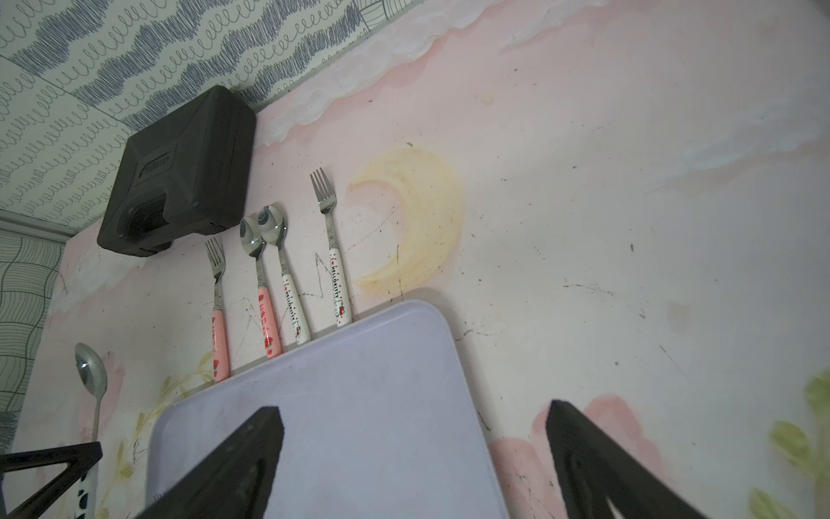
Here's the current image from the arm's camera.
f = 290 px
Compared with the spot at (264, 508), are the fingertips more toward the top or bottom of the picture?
top
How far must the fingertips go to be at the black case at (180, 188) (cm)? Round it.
42
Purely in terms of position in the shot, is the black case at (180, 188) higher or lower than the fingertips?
higher
